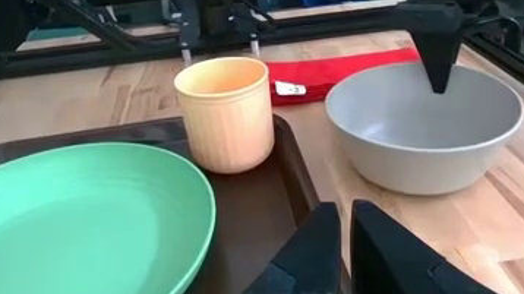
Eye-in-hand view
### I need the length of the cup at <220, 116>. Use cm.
roughly 11.3 cm

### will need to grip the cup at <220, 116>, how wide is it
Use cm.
roughly 8.0 cm

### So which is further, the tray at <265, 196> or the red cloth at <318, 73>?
the red cloth

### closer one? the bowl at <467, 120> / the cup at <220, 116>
the cup

